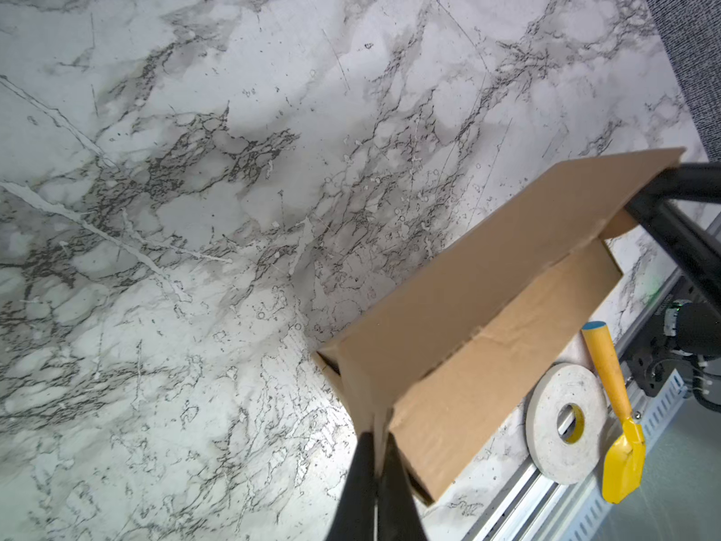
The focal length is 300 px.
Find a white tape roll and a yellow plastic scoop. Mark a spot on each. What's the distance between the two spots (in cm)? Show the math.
White tape roll: at (569, 386), depth: about 33.8 cm
Yellow plastic scoop: at (627, 455), depth: about 34.0 cm
Offset in the image plane: about 9.9 cm
Depth offset = 34.0 - 33.8 = 0.2 cm
Distance = sqrt(offset in the image plane^2 + depth offset^2) = sqrt(9.9^2 + 0.2^2) = 9.9 cm
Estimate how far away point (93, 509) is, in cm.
20.4
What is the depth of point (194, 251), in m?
0.23
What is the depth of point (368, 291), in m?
0.28
